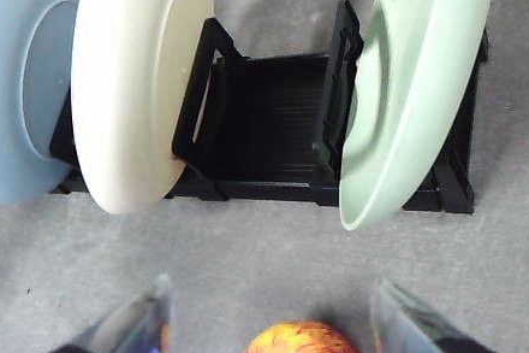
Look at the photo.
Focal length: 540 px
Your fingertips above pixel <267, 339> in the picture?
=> yes
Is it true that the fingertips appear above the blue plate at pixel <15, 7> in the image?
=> no
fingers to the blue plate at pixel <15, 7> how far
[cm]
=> 30.3 cm
